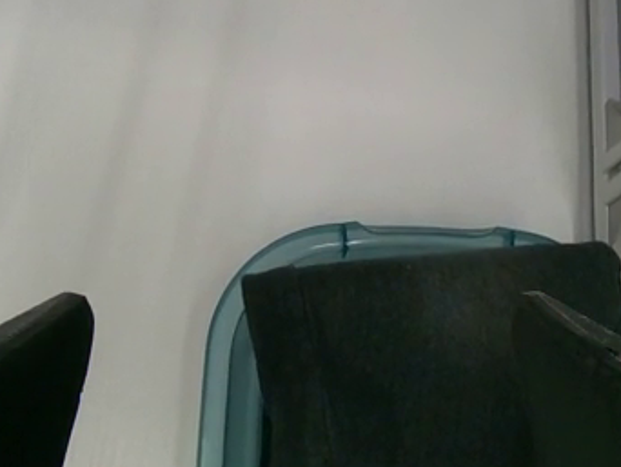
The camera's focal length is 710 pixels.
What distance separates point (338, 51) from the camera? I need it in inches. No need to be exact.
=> Around 21 in.
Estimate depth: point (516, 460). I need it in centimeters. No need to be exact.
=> That's 36 cm.
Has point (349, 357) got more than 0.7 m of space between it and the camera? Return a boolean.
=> False
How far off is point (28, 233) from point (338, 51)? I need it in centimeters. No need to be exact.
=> Straight line: 26 cm.
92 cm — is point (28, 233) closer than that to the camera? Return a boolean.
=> True
